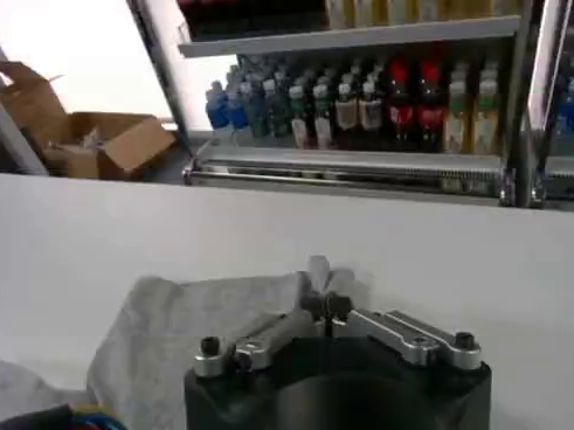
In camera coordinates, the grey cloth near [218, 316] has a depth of 234 mm.
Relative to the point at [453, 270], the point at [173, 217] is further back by 110 mm.
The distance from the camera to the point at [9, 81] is 2258 mm.
